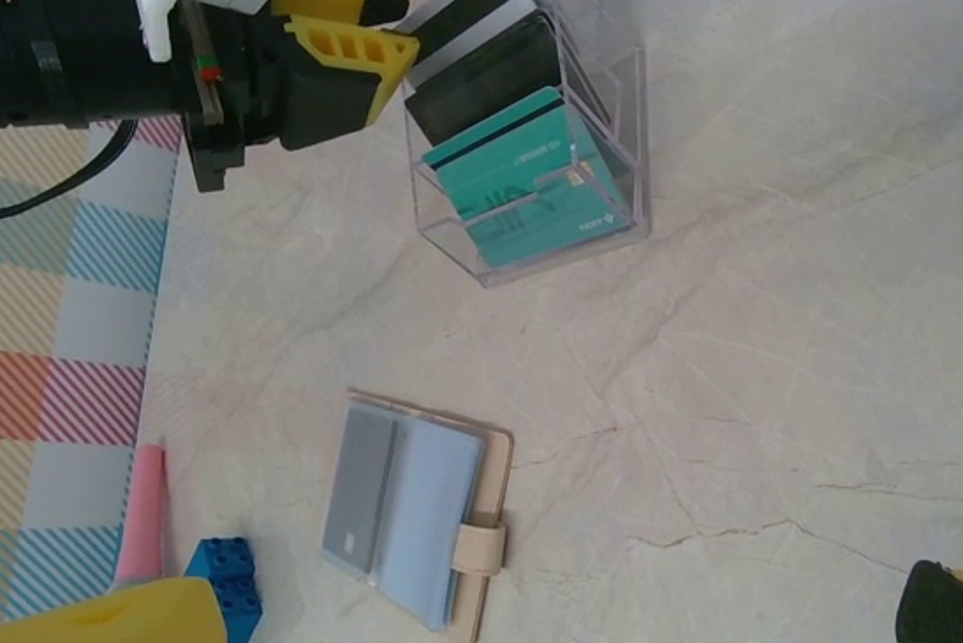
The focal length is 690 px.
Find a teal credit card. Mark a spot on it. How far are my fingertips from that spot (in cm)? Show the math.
Where the fingertips would meet: pixel (564, 610), depth ≈ 9.3 cm
Teal credit card: pixel (509, 157), depth ≈ 30.2 cm
Ahead = object depth - fingertip depth = 30.2 - 9.3 = 20.9 cm
Right of the fingertips ≈ -2.1 cm
Down from the fingertips ≈ -11.9 cm
Straight-line distance = sqrt(ahead^2 + right^2 + down^2) = sqrt(20.9^2 + (-2.1)^2 + (-11.9)^2) = 24.1 cm
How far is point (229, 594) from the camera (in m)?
0.472
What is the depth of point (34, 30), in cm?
22.2
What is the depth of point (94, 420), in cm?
74.0
